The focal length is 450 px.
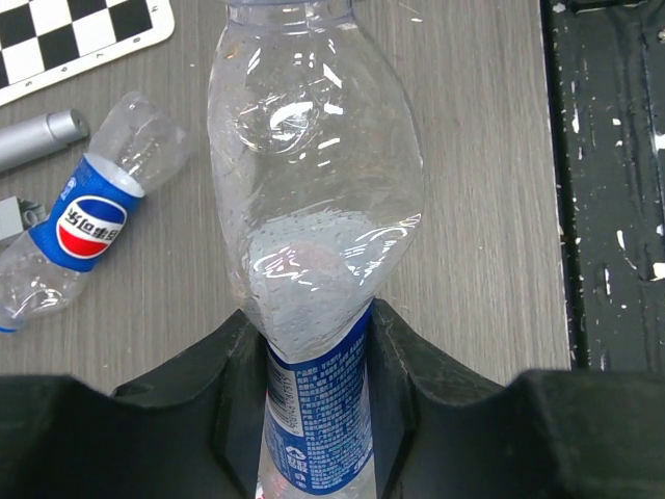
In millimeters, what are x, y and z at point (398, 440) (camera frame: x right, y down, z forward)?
(12, 35, 81)

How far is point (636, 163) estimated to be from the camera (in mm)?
335

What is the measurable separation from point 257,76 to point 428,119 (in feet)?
0.925

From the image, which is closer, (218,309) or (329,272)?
(329,272)

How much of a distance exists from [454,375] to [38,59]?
0.483m

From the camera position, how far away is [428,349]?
9.6cm

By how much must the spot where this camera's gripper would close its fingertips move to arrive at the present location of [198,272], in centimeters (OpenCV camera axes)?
(-10.4, 0.1, 21.8)

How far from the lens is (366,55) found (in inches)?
4.15

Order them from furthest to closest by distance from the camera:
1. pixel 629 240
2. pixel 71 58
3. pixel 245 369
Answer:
pixel 71 58, pixel 629 240, pixel 245 369

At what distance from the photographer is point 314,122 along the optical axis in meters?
0.102

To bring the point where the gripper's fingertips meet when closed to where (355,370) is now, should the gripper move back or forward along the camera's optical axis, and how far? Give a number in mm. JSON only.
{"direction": "back", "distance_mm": 26}

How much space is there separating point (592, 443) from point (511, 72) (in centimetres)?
37.8

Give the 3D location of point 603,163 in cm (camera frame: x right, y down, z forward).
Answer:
(20.2, -6.4, 33.8)

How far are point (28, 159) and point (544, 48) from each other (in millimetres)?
441

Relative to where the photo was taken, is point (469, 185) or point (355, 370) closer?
point (355, 370)

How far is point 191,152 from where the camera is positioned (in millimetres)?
380

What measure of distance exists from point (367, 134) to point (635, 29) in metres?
0.355

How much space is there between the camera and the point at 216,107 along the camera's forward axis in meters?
0.103

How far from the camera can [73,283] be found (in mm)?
351

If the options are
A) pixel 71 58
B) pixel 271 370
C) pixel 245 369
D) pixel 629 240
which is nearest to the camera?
pixel 245 369

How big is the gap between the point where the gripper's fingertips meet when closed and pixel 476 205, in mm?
235

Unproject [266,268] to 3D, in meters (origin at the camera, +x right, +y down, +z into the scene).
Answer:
(-0.015, 0.004, 0.104)

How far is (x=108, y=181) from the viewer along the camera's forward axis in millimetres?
326

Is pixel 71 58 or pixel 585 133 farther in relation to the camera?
pixel 71 58

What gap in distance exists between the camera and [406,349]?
0.096 meters

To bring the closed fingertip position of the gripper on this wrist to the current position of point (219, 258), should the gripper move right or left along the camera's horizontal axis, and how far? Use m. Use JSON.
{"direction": "left", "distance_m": 0.086}
